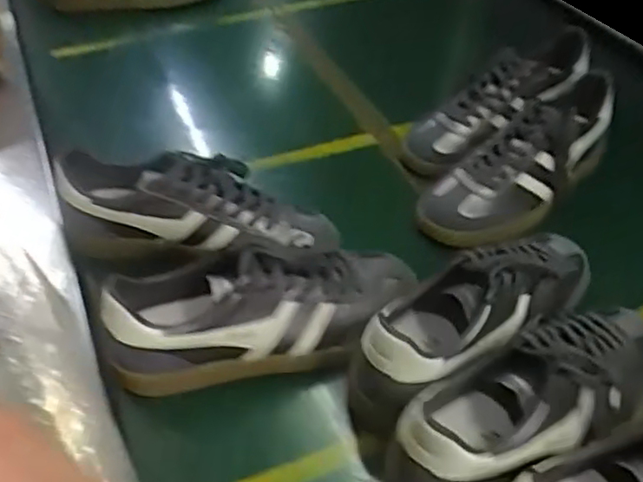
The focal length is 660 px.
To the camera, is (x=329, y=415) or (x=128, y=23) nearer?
(x=329, y=415)

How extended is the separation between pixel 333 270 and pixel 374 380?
0.102 m

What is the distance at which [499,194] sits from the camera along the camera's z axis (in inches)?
25.88

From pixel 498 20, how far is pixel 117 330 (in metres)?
1.035

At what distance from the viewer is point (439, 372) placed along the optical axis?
484 mm

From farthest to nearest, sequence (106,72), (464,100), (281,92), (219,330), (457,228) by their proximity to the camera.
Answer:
(281,92), (106,72), (464,100), (457,228), (219,330)

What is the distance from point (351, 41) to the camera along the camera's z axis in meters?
1.158

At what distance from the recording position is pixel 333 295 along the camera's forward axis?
54.8 cm

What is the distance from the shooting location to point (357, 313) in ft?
1.889

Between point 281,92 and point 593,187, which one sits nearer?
point 593,187

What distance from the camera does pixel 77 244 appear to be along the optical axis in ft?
2.177

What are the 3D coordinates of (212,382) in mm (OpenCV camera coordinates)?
(-90, 116, 540)

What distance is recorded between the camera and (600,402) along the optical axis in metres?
0.474

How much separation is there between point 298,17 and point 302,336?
669 mm

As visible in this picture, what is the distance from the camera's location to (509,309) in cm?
52.7

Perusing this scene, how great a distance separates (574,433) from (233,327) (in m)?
0.262

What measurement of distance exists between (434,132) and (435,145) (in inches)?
0.70

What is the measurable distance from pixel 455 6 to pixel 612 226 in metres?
0.659

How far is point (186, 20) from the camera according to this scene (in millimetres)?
997

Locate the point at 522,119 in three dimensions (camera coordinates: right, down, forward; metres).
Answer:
(0.208, -0.126, 0.681)

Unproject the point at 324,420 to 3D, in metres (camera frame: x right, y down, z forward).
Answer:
(0.003, 0.192, 0.704)

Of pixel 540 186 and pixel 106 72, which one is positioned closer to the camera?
pixel 540 186

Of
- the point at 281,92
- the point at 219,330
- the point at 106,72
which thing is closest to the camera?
the point at 219,330
